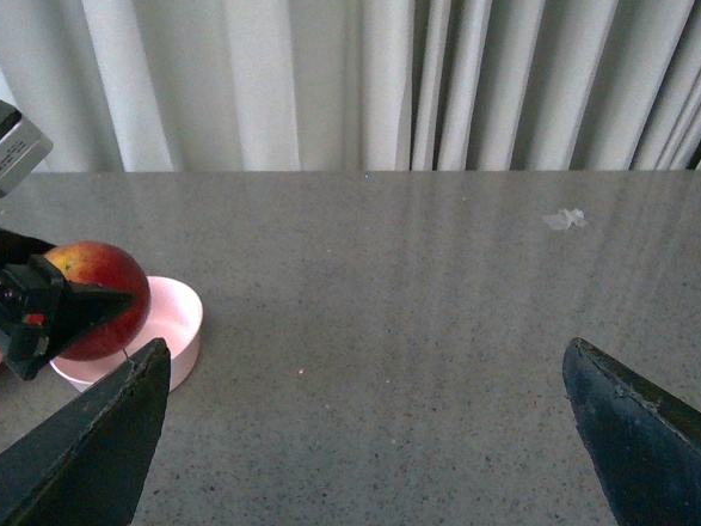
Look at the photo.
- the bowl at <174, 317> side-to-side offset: 6 inches to the left
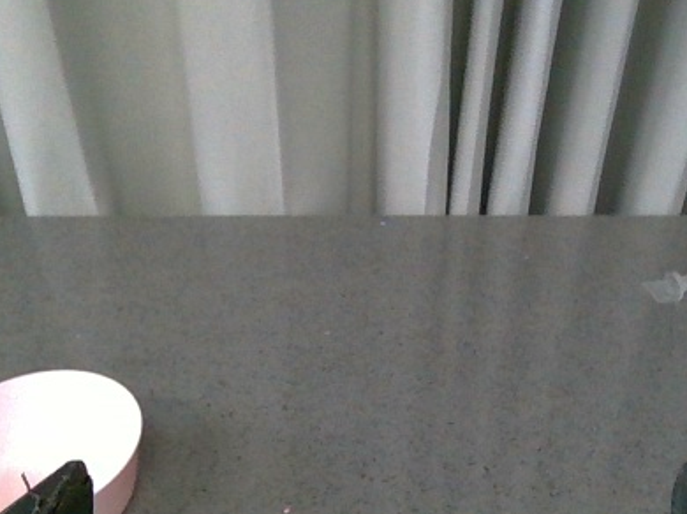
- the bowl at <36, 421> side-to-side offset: 7 inches to the left
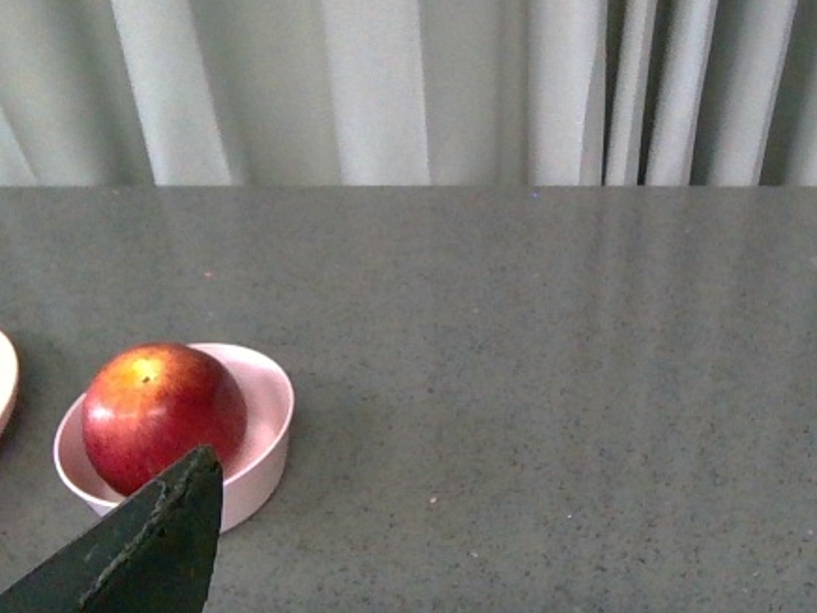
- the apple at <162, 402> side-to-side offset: 6 inches to the left
